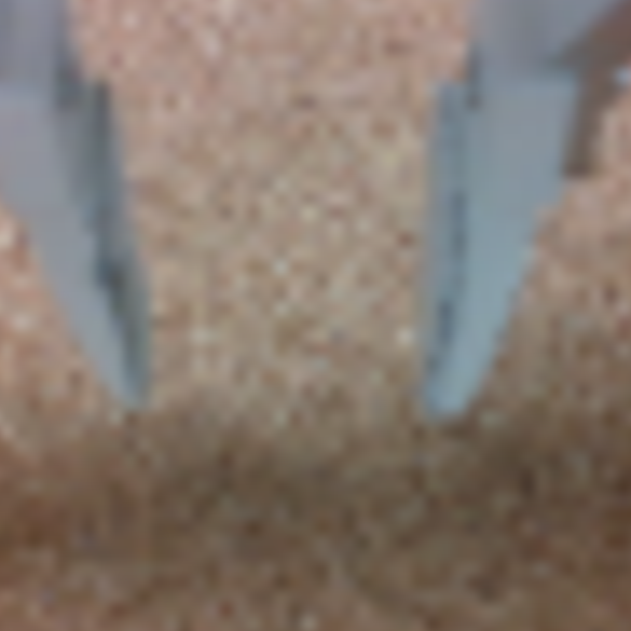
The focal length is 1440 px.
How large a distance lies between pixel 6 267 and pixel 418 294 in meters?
0.07

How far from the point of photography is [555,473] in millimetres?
203

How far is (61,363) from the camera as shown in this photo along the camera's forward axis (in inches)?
8.89

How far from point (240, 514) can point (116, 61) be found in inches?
4.29

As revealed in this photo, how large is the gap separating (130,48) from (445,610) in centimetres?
13.7

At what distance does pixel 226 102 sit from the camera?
0.27 m

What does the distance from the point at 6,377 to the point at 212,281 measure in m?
0.04

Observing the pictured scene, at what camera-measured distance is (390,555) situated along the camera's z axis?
19.6cm

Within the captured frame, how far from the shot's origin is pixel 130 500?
207 mm

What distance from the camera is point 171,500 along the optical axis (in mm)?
206

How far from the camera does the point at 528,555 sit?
194 mm

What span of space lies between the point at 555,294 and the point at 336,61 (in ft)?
0.23

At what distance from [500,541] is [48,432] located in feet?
0.23

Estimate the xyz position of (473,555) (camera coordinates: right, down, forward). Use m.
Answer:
(0.021, 0.033, 0.195)

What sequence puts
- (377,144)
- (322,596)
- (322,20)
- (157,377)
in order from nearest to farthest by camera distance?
(322,596) → (157,377) → (377,144) → (322,20)

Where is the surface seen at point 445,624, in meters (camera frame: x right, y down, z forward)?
(0.017, 0.041, 0.188)

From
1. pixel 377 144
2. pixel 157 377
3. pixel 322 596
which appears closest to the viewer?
pixel 322 596

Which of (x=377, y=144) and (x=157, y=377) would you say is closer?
(x=157, y=377)

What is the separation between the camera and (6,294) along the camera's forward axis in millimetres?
237

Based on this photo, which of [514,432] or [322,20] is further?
[322,20]

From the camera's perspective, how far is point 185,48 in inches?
10.91

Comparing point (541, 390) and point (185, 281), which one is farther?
point (185, 281)

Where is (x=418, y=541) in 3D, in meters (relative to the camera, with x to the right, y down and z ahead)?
(0.014, 0.031, 0.197)
